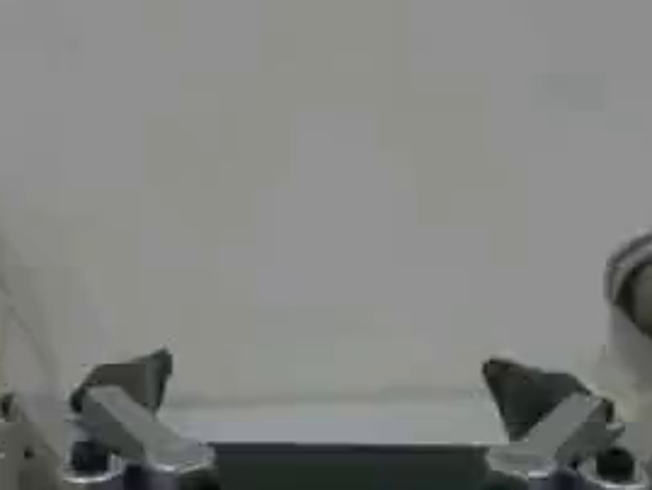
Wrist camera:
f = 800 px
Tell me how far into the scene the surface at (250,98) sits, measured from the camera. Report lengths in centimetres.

64.5

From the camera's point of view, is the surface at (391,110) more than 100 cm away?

nope

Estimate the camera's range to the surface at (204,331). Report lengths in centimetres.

70.9

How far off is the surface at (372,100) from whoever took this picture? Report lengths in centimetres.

64.8

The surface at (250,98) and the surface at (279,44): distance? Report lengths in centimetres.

4.9

